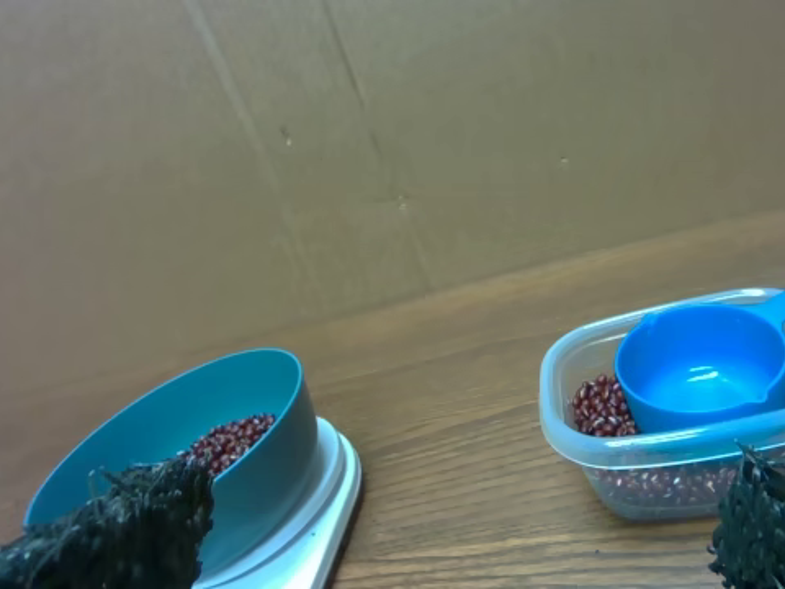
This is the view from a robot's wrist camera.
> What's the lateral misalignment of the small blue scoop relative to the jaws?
13.8 centimetres right.
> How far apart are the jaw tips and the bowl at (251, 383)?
35.1 centimetres.
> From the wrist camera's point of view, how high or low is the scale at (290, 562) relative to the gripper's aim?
20.2 centimetres down.
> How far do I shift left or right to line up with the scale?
10.9 centimetres left.
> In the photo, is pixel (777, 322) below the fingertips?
No.
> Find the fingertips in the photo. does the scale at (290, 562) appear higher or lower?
Lower.
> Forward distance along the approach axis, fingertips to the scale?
14.4 centimetres.
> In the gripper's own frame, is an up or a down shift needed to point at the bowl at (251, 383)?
Down.
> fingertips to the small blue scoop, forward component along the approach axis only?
20.4 centimetres.
